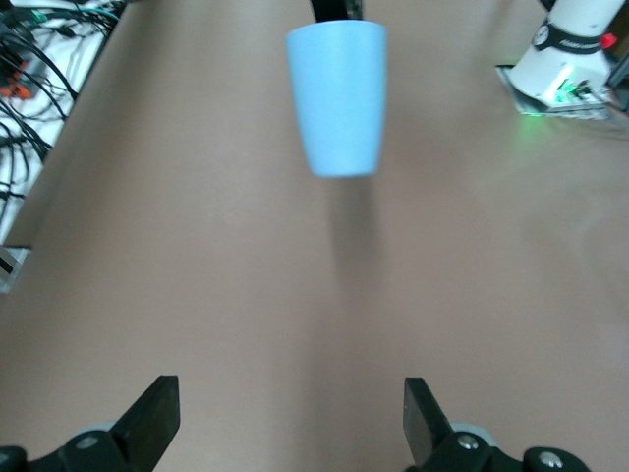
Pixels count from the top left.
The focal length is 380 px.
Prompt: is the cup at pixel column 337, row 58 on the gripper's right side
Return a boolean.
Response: true

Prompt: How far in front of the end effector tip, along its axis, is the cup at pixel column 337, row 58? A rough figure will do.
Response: 14 cm more.

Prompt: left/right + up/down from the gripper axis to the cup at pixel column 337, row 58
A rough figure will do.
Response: Shift 3 cm right and 19 cm up.

